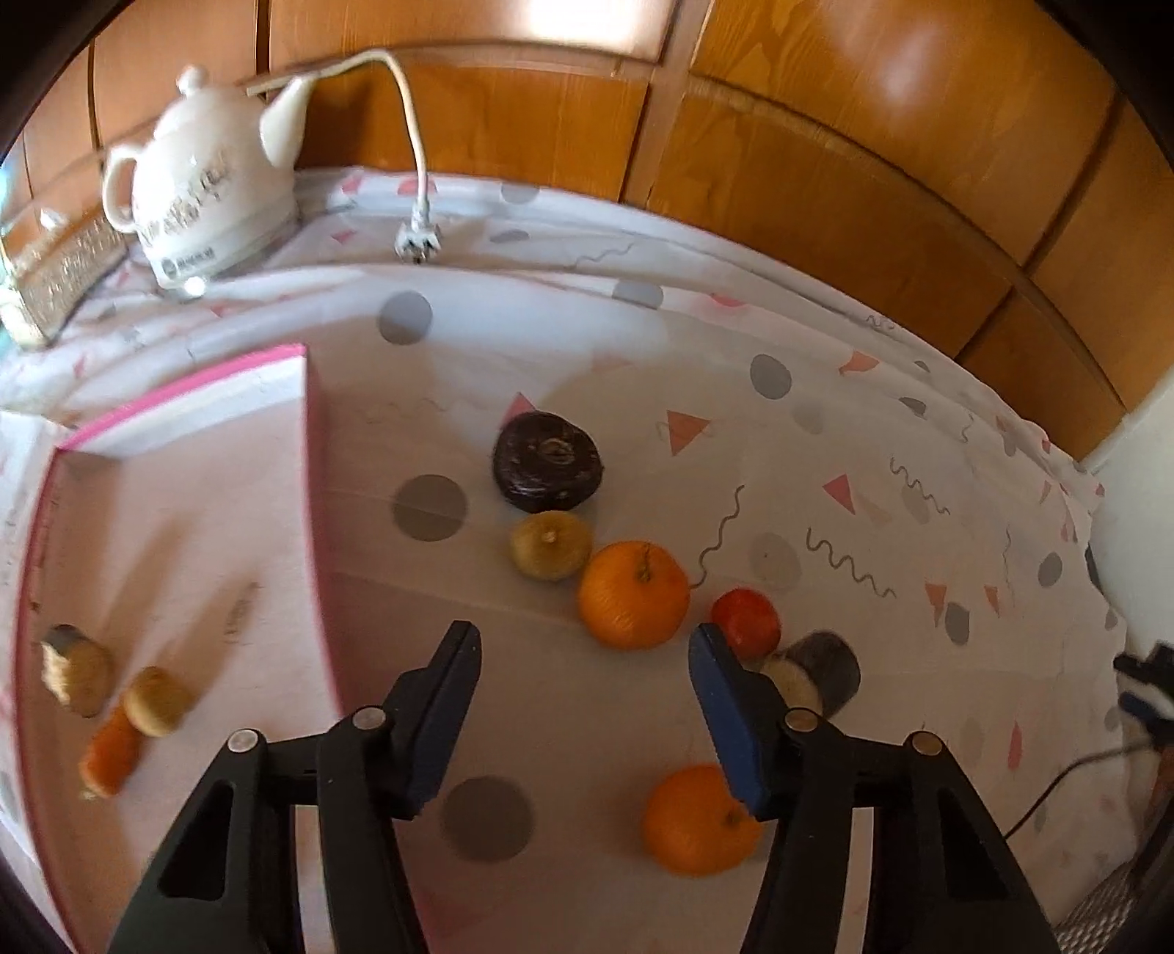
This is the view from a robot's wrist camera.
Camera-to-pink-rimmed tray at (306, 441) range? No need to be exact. 14 cm
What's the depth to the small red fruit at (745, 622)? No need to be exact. 16 cm
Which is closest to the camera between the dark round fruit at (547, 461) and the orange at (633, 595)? the orange
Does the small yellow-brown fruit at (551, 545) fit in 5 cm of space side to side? yes
